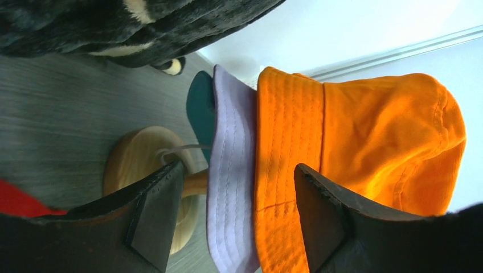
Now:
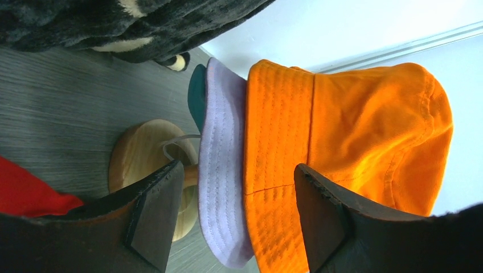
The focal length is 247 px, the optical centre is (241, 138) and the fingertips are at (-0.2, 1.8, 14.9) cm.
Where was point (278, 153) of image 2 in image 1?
[290, 166]
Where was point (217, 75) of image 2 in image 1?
[225, 84]
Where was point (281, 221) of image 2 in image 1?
[291, 236]
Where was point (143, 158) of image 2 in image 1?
[140, 168]
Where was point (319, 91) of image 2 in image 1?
[331, 102]
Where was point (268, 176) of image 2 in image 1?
[280, 190]
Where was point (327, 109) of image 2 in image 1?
[339, 121]
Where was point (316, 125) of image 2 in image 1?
[328, 138]
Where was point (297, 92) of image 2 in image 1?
[308, 103]
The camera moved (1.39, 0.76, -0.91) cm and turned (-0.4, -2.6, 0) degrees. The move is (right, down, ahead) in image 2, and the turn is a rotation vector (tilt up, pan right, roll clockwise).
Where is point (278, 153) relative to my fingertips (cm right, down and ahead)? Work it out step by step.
Match in image 1: (290, 166)
Lens distortion: small
Without the rotation = (290, 166) rotated by (0.4, 2.6, 0) degrees = (302, 165)
Disparity in x = 302 − 278 = 24 px
Pixels from centre = 302 − 241 = 61 px
Depth = (focal length × move right − pixels from centre × move ahead) ÷ disparity = (247 × 1.39 − 61 × (-0.91)) ÷ 24 = (343.33 − (-55.51)) ÷ 24 = 398.84 ÷ 24 = 16.6 cm
Right of the camera = (x − centre x) × depth ÷ focal length = (278 − 241) × 16.6 ÷ 247 = 2.5 cm
Down from the camera = (y − centre y) × depth ÷ focal length = (153 − 138) × 16.6 ÷ 247 = 1.0 cm
From the fingertips = (right, down, depth) − fingertips = (2.5, 1.0, 16.6) − (-0.2, 1.8, 14.9) = (2.7, -0.8, 1.7) cm
Between the fingers? no
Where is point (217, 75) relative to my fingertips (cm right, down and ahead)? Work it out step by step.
Match in image 1: (225, 84)
Lens distortion: small
Without the rotation = (225, 84) rotated by (0.4, 2.6, 0) degrees = (236, 82)
Disparity in x = 236 − 217 = 19 px
Pixels from centre = 236 − 241 = -5 px
Depth = (focal length × move right − pixels from centre × move ahead) ÷ disparity = (247 × 1.39 − (-5) × (-0.91)) ÷ 19 = (343.33 − 4.55) ÷ 19 = 338.78 ÷ 19 = 17.8 cm
Right of the camera = (x − centre x) × depth ÷ focal length = (217 − 241) × 17.8 ÷ 247 = -1.7 cm
Down from the camera = (y − centre y) × depth ÷ focal length = (75 − 138) × 17.8 ÷ 247 = -4.5 cm
From the fingertips = (right, down, depth) − fingertips = (-1.7, -4.5, 17.8) − (-0.2, 1.8, 14.9) = (-1.5, -6.3, 2.9) cm
Between the fingers? no
